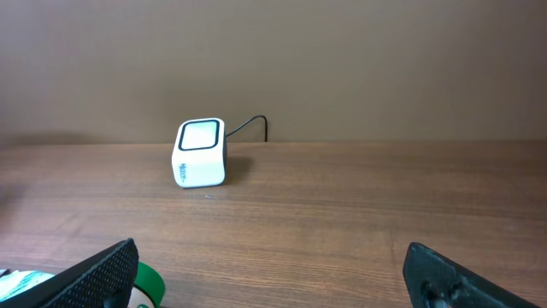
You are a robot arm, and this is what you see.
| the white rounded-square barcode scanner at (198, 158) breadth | 0.093 metres |
